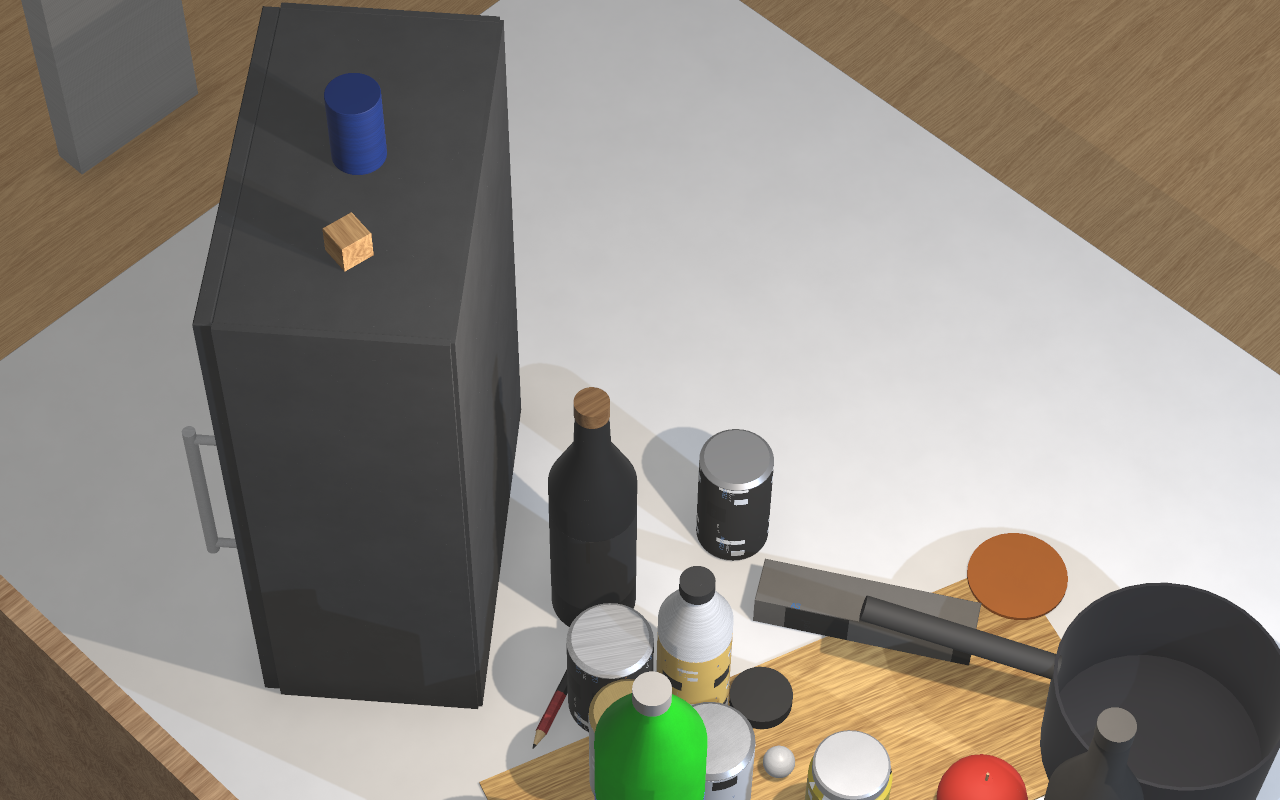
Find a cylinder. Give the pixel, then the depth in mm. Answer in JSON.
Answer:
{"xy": [355, 123], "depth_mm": 2056}

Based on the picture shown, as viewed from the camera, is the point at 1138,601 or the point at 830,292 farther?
the point at 830,292

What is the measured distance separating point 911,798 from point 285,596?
0.56m

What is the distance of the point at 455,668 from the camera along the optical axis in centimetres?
238.3

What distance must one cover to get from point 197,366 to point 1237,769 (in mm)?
1033

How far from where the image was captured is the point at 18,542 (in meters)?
2.54

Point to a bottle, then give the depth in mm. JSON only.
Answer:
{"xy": [650, 745], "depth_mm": 2110}

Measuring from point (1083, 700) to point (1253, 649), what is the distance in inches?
6.17

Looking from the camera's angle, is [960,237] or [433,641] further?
[960,237]

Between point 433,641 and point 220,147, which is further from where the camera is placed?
point 220,147

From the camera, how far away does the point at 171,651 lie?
2469mm

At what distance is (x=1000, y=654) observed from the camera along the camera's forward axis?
2.33 meters

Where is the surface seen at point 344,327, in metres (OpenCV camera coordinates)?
(-0.215, -0.053, 2.019)

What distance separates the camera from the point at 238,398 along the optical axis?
2083 millimetres

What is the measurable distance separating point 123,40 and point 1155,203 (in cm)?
134.5

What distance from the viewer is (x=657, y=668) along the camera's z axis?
2.39m

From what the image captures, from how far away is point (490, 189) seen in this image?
2189 mm

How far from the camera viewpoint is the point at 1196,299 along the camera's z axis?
3527mm

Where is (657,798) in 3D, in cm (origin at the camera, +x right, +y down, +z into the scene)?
(1.3, 30.7, 213.9)
